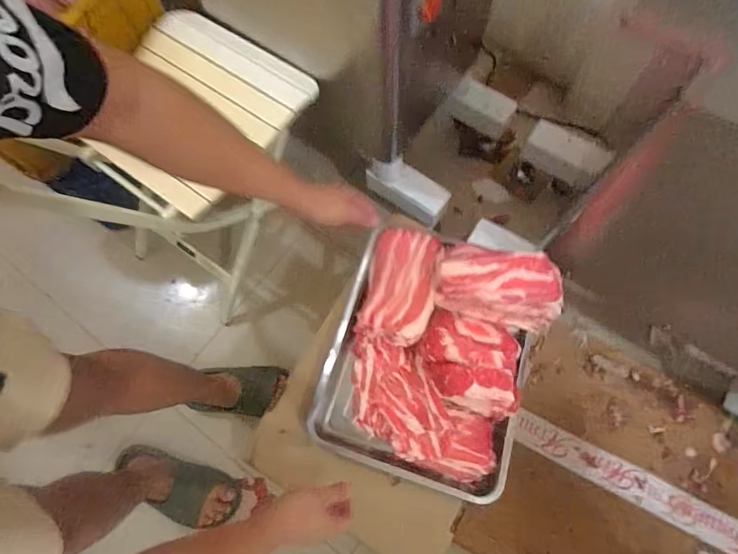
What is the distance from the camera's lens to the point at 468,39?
861 millimetres

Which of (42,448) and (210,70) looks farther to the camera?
(42,448)

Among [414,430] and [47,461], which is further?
[47,461]

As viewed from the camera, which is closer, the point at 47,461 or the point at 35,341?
the point at 35,341

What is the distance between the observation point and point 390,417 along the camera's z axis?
2.427ft

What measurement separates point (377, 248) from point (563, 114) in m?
1.056

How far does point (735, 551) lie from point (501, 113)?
1.170 metres

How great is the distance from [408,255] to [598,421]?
0.698m

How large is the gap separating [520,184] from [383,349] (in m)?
0.725

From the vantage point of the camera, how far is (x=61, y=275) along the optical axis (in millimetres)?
1202

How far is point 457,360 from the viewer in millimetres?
748

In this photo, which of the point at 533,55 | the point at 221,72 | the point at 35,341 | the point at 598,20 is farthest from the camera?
the point at 533,55

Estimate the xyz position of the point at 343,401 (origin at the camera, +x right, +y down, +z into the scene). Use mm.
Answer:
(-47, 229, 801)

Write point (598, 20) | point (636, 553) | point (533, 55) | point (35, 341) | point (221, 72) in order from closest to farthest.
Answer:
point (35, 341) → point (221, 72) → point (636, 553) → point (598, 20) → point (533, 55)

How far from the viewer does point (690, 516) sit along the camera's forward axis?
3.305ft

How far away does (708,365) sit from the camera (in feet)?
3.435

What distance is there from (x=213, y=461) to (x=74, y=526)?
0.485 m

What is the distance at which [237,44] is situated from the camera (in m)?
0.921

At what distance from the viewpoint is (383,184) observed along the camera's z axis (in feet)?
3.593

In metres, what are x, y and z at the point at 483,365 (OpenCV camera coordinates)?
(0.196, 0.151, 0.742)

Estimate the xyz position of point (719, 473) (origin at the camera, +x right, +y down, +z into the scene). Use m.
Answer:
(0.827, 0.463, 1.029)

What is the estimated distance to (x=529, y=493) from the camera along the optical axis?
1.007 metres

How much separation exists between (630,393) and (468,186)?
70.1 cm
